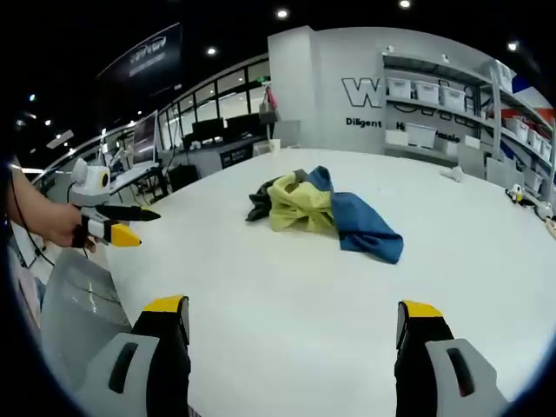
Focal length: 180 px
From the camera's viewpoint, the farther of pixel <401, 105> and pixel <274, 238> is pixel <401, 105>.
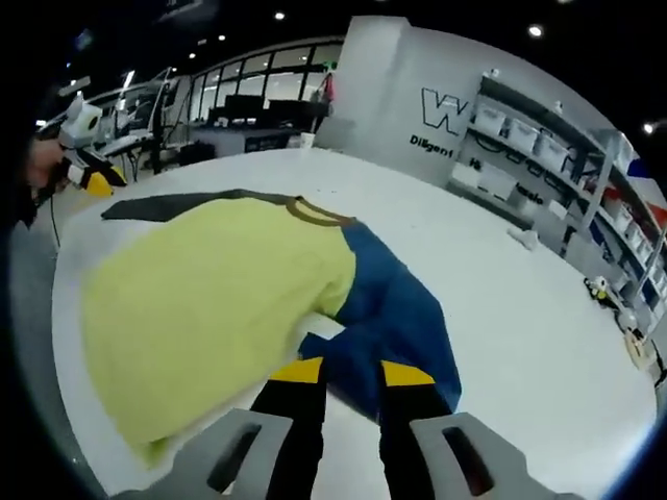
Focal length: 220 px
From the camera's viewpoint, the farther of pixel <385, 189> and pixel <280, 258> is pixel <385, 189>.
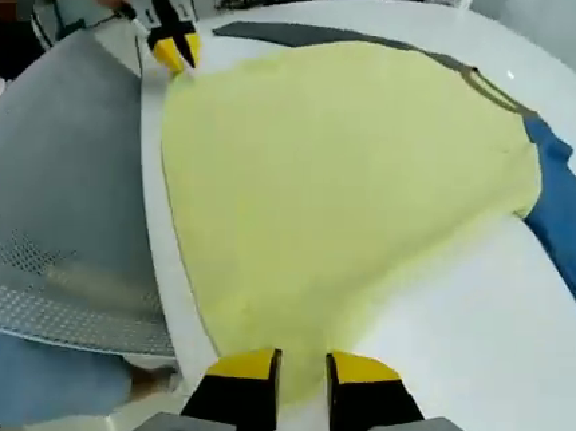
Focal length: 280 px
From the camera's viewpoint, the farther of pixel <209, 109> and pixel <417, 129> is pixel <209, 109>.
